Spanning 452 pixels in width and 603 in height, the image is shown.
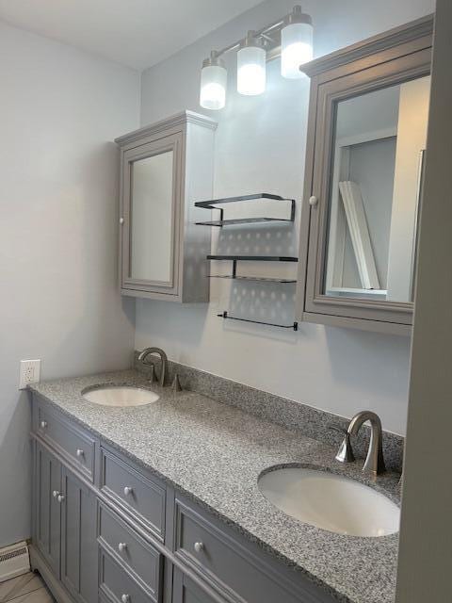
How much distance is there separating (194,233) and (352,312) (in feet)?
3.07

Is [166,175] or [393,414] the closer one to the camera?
[393,414]

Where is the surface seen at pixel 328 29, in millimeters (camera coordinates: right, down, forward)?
(359, -955, 1543)

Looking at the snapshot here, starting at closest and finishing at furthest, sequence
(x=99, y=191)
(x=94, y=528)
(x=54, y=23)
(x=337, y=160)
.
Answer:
1. (x=337, y=160)
2. (x=94, y=528)
3. (x=54, y=23)
4. (x=99, y=191)

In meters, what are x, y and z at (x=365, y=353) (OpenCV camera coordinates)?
(0.46, 0.17, 1.45)

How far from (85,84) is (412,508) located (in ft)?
7.82

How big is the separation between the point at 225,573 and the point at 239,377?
34.9 inches

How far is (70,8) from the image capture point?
1.87 m

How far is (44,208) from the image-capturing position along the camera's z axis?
7.14ft

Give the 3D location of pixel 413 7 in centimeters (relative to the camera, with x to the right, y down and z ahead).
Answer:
(56, -88, 131)

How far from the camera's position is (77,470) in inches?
70.0

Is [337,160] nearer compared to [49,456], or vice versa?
[337,160]

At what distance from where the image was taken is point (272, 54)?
1704 mm

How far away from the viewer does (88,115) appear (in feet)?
7.50

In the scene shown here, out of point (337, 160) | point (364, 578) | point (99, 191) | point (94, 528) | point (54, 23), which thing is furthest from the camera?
point (99, 191)

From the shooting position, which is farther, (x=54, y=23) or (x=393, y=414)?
(x=54, y=23)

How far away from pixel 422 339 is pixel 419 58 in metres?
0.89

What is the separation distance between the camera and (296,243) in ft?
5.51

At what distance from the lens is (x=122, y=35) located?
6.84 feet

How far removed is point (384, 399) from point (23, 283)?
171cm

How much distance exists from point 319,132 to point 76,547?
1843 mm

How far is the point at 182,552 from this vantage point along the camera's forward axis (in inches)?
48.5

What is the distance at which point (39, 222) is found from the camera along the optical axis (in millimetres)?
2162
